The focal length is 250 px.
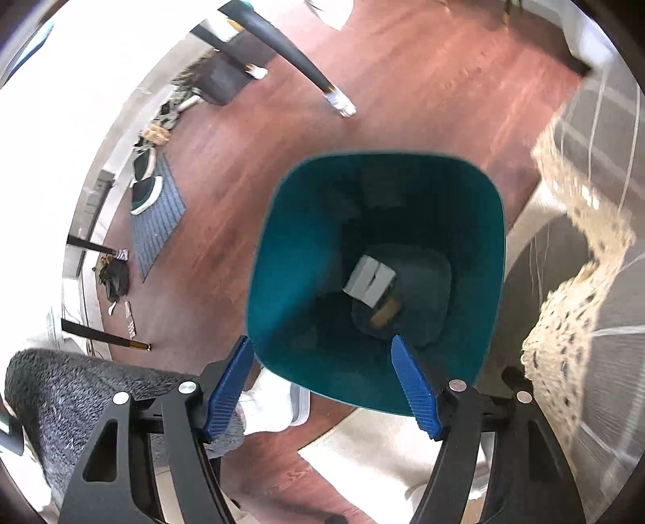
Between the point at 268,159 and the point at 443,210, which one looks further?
the point at 268,159

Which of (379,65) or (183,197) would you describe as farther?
(183,197)

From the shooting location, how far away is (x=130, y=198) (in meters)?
1.08

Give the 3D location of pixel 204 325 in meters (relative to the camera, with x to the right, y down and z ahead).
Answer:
(-0.337, 0.153, 0.649)

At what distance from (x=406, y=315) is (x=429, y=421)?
0.38 metres

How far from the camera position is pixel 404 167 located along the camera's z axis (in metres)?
0.21

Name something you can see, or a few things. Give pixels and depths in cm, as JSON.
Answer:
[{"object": "brown cardboard roll", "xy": [386, 311], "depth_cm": 43.0}, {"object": "teal trash bin", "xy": [306, 258], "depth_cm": 32.9}, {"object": "doormat", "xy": [155, 218], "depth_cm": 86.9}]

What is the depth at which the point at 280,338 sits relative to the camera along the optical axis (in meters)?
0.27

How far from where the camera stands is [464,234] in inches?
10.86

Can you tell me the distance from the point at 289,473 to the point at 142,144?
64.95 inches

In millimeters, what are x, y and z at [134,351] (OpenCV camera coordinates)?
(-844, 358, 839)

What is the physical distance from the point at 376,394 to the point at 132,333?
1.12m

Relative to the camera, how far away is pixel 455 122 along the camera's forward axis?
44.5cm

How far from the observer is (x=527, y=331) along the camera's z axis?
0.799 feet

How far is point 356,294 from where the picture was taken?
43.2cm

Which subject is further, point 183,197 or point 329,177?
point 183,197

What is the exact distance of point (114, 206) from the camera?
1.12 metres

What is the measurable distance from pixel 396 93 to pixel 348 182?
1.573 feet
